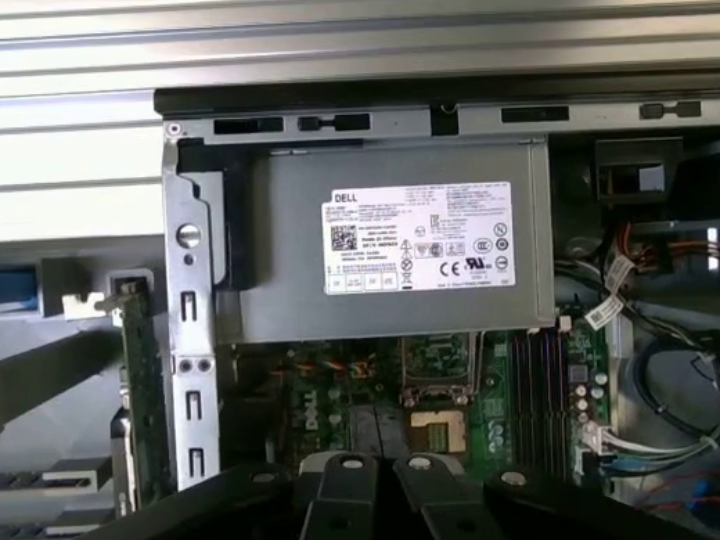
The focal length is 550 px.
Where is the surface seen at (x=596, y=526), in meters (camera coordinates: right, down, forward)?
(0.039, 0.042, 0.092)

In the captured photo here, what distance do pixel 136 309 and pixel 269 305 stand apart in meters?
0.127

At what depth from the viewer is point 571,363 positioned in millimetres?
372

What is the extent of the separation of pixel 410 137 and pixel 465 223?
0.042 metres

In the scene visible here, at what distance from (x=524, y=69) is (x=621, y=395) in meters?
0.235

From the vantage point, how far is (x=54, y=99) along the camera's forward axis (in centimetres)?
36.2

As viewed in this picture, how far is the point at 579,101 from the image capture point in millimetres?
214

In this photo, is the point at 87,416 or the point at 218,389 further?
the point at 87,416

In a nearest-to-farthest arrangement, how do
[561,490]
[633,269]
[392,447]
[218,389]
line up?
[561,490] → [392,447] → [218,389] → [633,269]

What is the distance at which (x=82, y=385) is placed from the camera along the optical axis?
1.195 feet

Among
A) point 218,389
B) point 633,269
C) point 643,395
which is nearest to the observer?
point 218,389

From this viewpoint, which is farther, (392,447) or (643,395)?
(643,395)

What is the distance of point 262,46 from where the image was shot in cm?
36.6

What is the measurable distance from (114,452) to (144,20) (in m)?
0.280

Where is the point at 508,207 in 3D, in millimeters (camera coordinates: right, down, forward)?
(60, -26, 225)

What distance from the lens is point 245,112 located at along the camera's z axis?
0.679 feet

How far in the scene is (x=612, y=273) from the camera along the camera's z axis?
342mm

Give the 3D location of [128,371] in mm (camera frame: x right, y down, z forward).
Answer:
(-125, 55, 291)

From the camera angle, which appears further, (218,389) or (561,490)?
(218,389)

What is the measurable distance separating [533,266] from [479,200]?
35mm

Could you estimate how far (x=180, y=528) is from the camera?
89 mm

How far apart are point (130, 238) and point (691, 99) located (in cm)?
32.8

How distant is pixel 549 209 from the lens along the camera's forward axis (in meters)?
0.226
